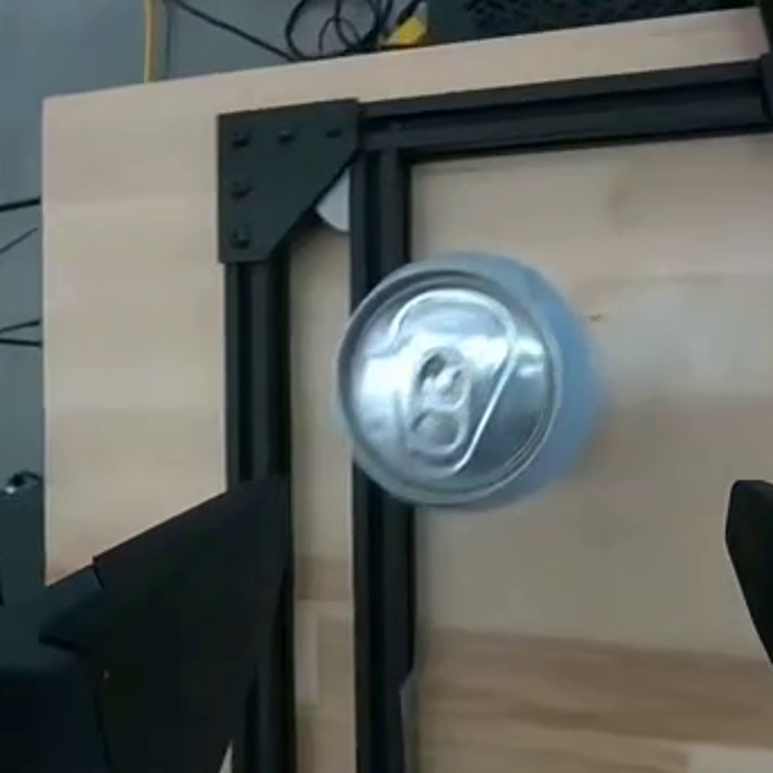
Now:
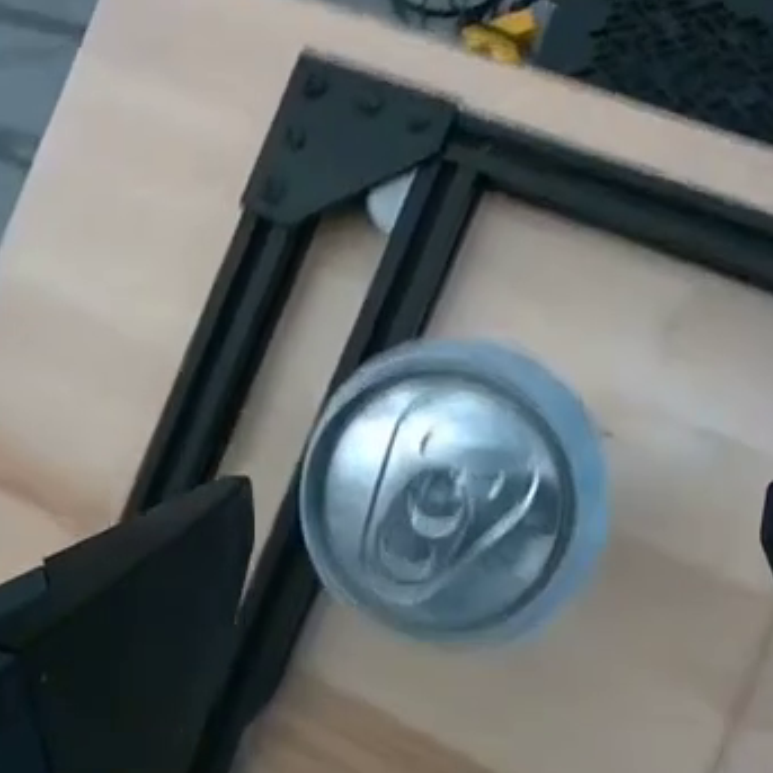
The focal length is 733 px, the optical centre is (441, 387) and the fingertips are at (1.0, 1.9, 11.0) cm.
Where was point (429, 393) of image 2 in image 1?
[407, 305]
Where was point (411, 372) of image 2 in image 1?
[384, 295]
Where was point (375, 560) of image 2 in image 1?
[416, 452]
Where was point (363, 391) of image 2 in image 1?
[355, 327]
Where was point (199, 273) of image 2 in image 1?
[209, 336]
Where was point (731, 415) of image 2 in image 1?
[696, 254]
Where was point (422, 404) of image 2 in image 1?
[406, 316]
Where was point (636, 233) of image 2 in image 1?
[552, 139]
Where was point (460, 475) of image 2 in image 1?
[452, 354]
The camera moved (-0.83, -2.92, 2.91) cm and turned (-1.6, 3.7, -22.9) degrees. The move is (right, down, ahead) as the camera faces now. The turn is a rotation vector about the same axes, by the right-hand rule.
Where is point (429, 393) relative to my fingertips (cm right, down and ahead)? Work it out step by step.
In image 1: (407, 305)
Lens distortion: small
Corrected for the turn = (407, 305) rotated by (1.6, -3.7, 22.9) degrees = (399, 268)
Disparity in y = 268 − 393 = -125 px
Pixels from centre = 268 − 387 = -119 px
Depth = (focal length × move down − pixels from centre × move ahead) / disparity = (733 × (-2.92) − (-119) × 2.91) / (-125) = (-2140.36 − (-346.29)) / (-125) = -1794.07 / (-125) = 14.4 cm
Right of the camera = (x − centre x) × depth / focal length = (429 − 441) × 14.4 / 733 = -0.2 cm
Down from the camera = (y − centre y) × depth / focal length = (393 − 387) × 14.4 / 733 = 0.1 cm
From the fingertips = (right, down, depth) − fingertips = (-0.2, 0.1, 14.4) − (1.0, 1.9, 11.0) = (-1.2, -1.8, 3.4) cm
Between the fingers? no
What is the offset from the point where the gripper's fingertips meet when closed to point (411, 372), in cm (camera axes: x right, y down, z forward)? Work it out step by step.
In image 1: (384, 295)
Lens distortion: small
Corrected for the turn = (384, 295) rotated by (1.6, -3.7, 22.9) degrees = (382, 250)
Disparity in y = 250 − 372 = -122 px
Pixels from centre = 250 − 387 = -137 px
Depth = (focal length × move down − pixels from centre × move ahead) / disparity = (733 × (-2.92) − (-137) × 2.91) / (-122) = (-2140.36 − (-398.67)) / (-122) = -1741.69 / (-122) = 14.3 cm
Right of the camera = (x − centre x) × depth / focal length = (411 − 441) × 14.3 / 733 = -0.6 cm
Down from the camera = (y − centre y) × depth / focal length = (372 − 387) × 14.3 / 733 = -0.3 cm
From the fingertips = (right, down, depth) − fingertips = (-0.6, -0.3, 14.3) − (1.0, 1.9, 11.0) = (-1.6, -2.2, 3.3) cm
Between the fingers? no
